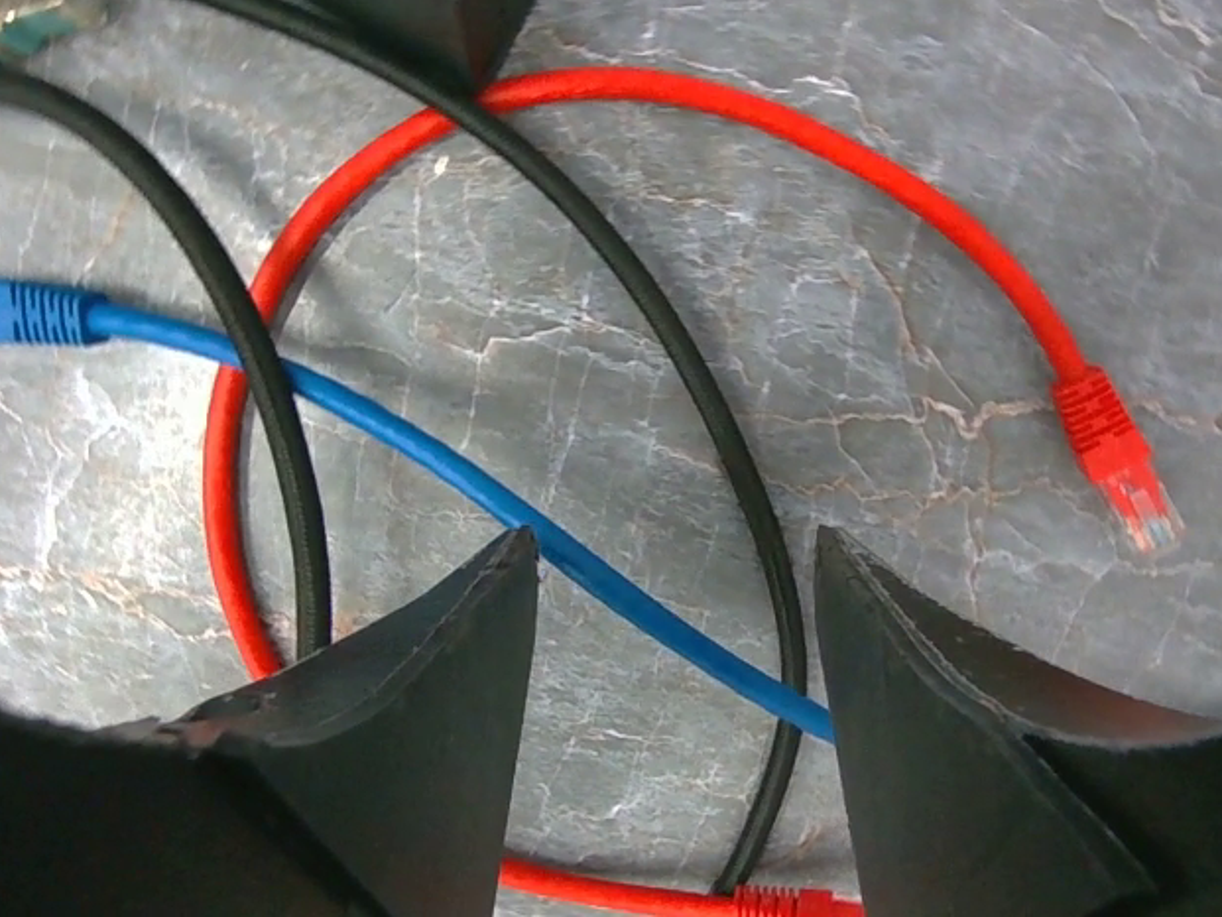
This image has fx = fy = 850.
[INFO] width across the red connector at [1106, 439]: 13 millimeters
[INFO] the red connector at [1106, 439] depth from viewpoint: 177 millimeters
